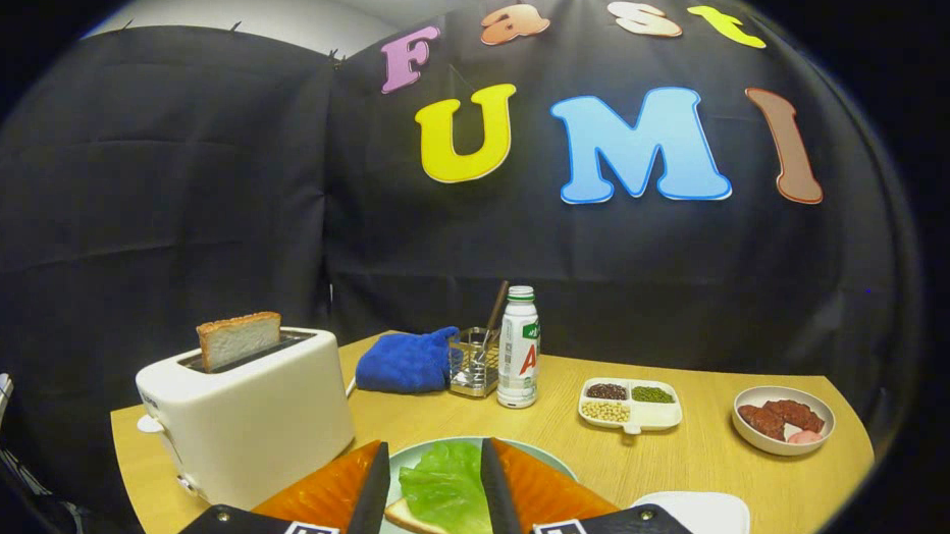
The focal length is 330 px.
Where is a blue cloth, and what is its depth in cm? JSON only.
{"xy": [407, 360], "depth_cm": 57.3}
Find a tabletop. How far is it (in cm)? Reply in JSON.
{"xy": [675, 459], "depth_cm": 29.1}
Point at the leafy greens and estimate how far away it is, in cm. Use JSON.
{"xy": [445, 490], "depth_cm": 24.0}
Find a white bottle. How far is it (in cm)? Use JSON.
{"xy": [519, 346], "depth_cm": 47.0}
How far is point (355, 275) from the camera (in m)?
1.10
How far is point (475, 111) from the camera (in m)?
0.72
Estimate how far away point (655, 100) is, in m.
0.44
